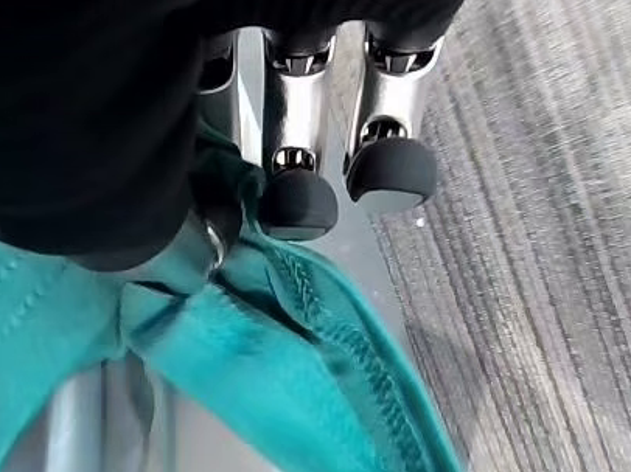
[request] Give me the depth of point column 359, row 126. Round it.
[reply] Approximately 12 cm
[request] Compute the depth of point column 73, row 48 in camera coordinates. Round it.
[reply] Approximately 5 cm
[request] which is nearer, point column 370, row 121 or point column 84, row 247
[reply] Point column 84, row 247
